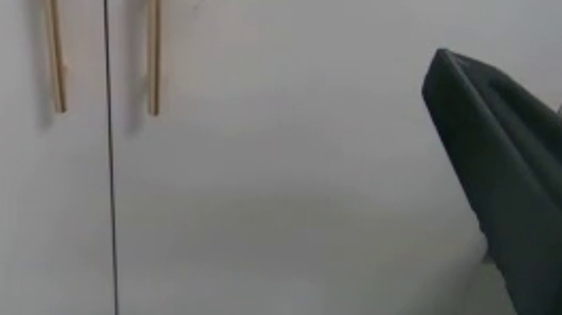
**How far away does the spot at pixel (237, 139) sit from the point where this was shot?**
0.573 m

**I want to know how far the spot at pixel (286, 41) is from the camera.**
0.507 m

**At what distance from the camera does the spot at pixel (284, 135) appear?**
0.575 m

